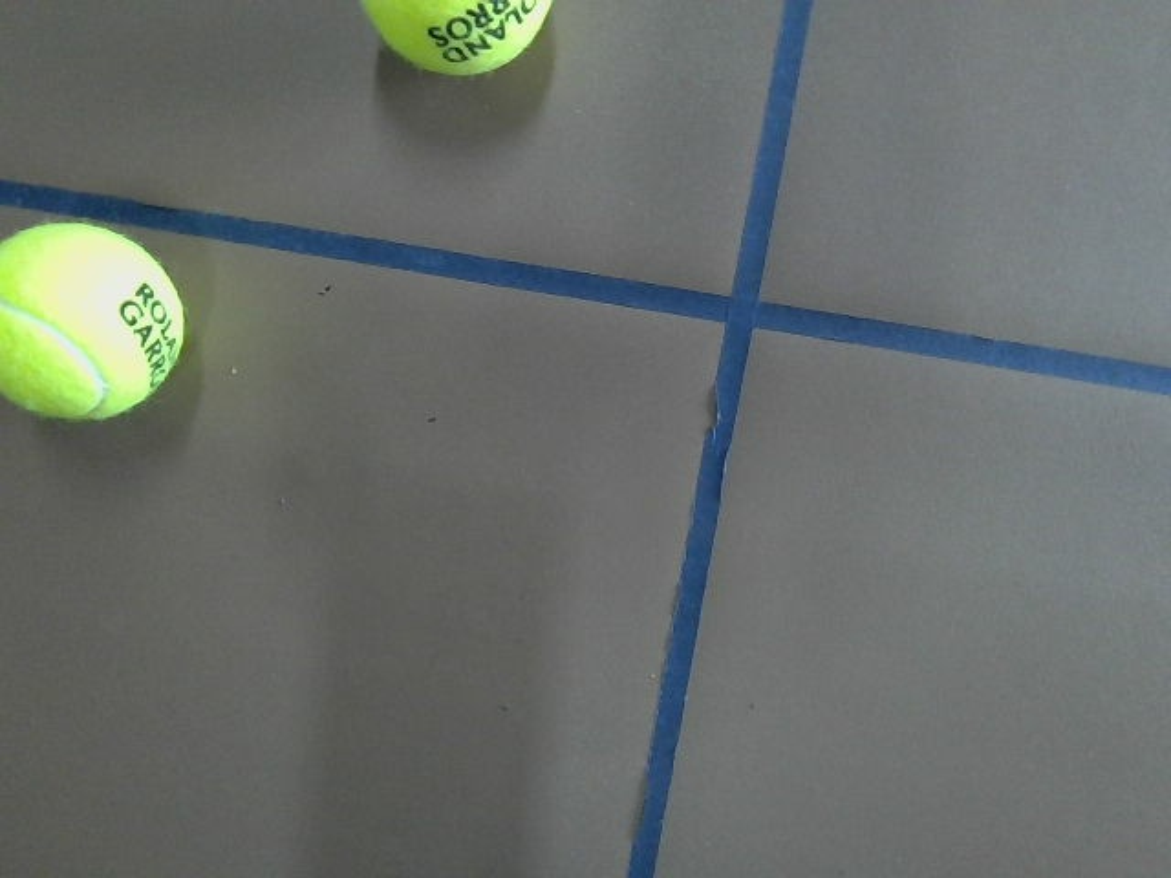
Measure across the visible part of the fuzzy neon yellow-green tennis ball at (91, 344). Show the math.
True size ≈ 6.5 cm
Opposite edges: (91, 225), (91, 417)
Size in the image = 417 - 225 = 192 px
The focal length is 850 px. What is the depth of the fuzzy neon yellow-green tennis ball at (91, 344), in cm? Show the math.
Depth = focal length × true size / size in the image = 850 × 6.5 / 192 = 28.8 cm
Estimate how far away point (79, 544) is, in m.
0.337
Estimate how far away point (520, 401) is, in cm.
32.4
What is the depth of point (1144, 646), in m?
0.311
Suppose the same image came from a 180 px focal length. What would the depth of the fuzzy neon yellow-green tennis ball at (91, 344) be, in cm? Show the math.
Depth = focal length × true size / size in the image = 180 × 6.5 / 192 = 6.1 cm
